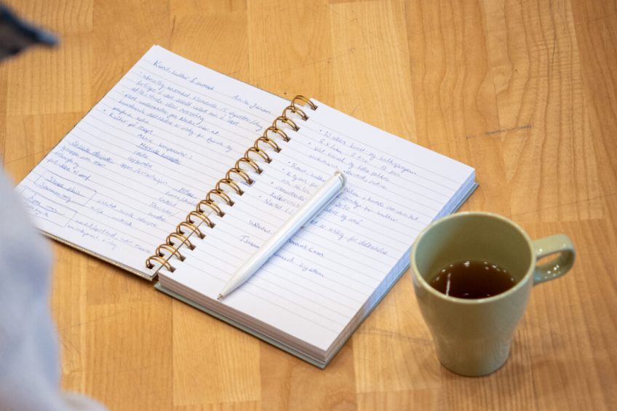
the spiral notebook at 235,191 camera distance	1.423 metres
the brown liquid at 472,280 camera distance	1.307 metres
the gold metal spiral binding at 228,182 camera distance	1.427 metres
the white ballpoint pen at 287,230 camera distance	1.380 metres
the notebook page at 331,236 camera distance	1.389 metres
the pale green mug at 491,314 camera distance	1.259 metres
